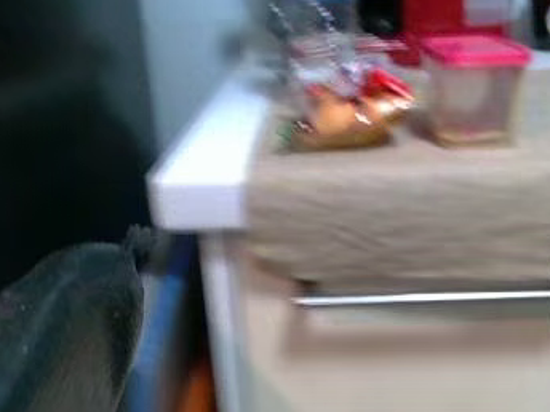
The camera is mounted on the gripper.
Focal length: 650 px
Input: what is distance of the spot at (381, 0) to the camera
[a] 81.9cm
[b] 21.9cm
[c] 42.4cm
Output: a
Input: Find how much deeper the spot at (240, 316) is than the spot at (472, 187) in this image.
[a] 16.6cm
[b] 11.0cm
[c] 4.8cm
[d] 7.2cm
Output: d
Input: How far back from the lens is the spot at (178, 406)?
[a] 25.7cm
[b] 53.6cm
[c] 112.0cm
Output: b
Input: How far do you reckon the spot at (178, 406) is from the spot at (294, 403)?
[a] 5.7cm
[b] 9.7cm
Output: b
